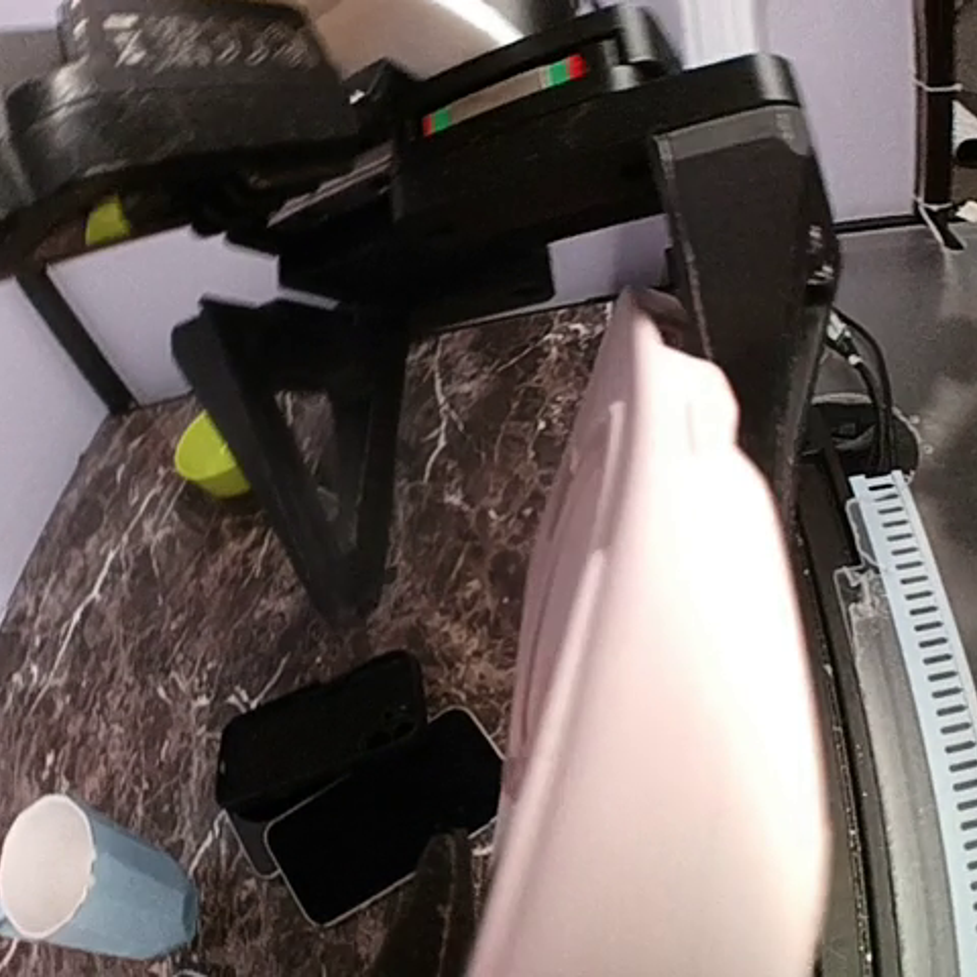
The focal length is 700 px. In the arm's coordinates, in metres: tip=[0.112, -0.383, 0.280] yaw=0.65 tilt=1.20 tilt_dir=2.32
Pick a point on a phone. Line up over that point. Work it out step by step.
Phone: pixel (349, 845)
Going straight down, the gripper lands at: (645, 971)
Error right in the image ~ -0.155 m
Error up in the image ~ 0.077 m
Image right, in the arm's axes = (cos(yaw), sin(yaw)) = (cos(0.65), sin(0.65)) = (0.796, 0.605)
Image up, in the arm's axes = (-sin(yaw), cos(yaw)) = (-0.605, 0.796)
Move = error right * image right + error up * image up = -0.155 * (0.796, 0.605) + 0.077 * (-0.605, 0.796) = (-0.170, -0.032) m
New position = tip + move = (0.112, -0.383) + (-0.170, -0.032) = (-0.058, -0.415) m
Length of the move = sqrt((-0.170)**2 + (-0.032)**2) = 0.173 m
Lined up before moving (within 0.02 m)? 0.173 >= 0.02, so no
